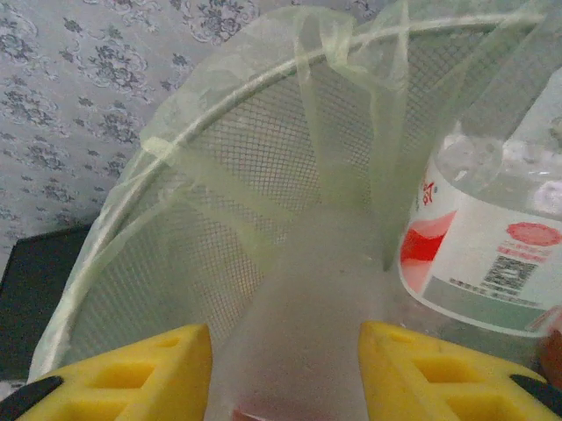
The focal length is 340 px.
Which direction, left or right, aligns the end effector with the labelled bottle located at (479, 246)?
right

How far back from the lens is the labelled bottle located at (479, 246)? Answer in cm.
10.8 cm

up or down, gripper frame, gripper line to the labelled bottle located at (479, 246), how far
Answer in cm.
up by 1.5 cm

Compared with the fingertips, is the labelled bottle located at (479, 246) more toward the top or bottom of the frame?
top

